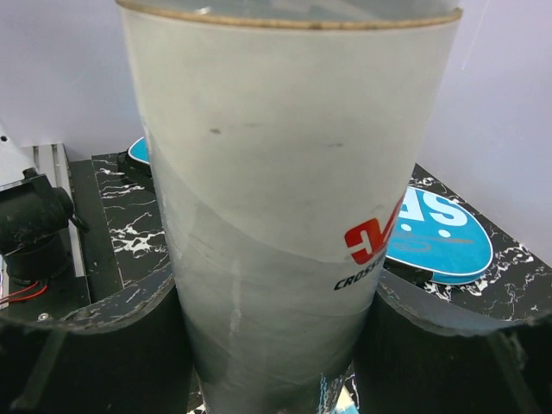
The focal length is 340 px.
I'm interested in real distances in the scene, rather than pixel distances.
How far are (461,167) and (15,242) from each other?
793mm

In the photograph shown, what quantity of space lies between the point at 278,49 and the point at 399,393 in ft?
0.268

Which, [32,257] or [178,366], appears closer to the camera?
[178,366]

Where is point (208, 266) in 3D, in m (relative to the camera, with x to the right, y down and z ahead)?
(-0.014, 0.011, 0.067)

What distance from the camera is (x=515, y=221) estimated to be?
667 millimetres

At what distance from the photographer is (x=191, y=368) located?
0.394 ft

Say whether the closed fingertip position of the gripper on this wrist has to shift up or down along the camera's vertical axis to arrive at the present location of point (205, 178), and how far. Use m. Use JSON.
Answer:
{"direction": "up", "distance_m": 0.025}

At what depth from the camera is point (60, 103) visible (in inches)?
23.79

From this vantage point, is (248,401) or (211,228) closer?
(211,228)

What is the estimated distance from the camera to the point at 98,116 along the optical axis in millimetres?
645

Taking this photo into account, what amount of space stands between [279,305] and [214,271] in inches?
0.59

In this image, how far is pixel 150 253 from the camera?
49.3 centimetres

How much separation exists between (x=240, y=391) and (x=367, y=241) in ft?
0.198

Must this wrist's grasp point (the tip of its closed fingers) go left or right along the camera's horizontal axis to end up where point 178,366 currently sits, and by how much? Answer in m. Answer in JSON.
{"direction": "left", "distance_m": 0.030}

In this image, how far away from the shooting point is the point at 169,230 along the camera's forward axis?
70 millimetres

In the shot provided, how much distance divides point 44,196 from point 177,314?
327 mm

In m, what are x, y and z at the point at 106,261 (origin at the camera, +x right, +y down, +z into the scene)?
(-0.246, 0.073, 0.477)

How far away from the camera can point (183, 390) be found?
0.110 metres

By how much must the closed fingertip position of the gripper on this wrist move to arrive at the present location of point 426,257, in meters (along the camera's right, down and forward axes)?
(0.244, 0.058, 0.405)

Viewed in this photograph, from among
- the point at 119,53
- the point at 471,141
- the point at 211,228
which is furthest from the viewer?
the point at 471,141

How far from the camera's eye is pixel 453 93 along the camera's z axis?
719 mm

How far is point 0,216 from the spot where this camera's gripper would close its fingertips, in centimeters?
31.9

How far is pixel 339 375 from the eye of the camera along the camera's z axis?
0.101m

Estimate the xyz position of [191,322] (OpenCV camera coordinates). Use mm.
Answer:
(-23, 29, 88)

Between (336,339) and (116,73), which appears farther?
(116,73)

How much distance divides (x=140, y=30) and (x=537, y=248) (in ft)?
2.605

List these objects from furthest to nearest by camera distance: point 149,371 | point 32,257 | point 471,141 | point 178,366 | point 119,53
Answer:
1. point 471,141
2. point 119,53
3. point 32,257
4. point 178,366
5. point 149,371
